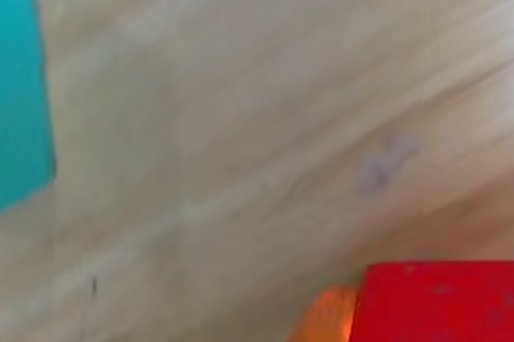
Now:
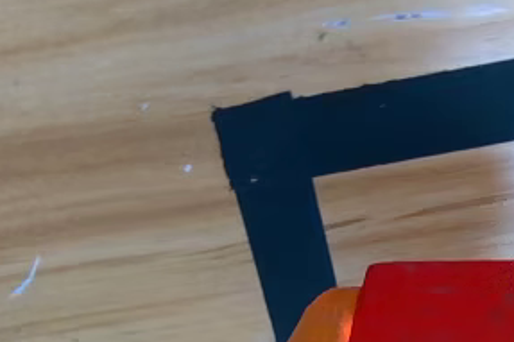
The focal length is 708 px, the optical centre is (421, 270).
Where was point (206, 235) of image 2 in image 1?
out of view
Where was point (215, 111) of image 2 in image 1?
out of view
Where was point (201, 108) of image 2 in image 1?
out of view
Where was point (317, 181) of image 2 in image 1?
out of view
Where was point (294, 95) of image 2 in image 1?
out of view
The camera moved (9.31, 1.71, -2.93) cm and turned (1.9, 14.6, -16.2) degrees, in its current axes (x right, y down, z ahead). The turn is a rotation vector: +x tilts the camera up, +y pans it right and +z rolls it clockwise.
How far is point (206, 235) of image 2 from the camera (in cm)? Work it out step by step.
Match in image 1: out of view, so can't triangulate
Depth by eye ≈ 18.2 cm
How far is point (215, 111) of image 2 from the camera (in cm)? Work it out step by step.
Match in image 1: out of view, so can't triangulate
Depth by eye ≈ 17.0 cm
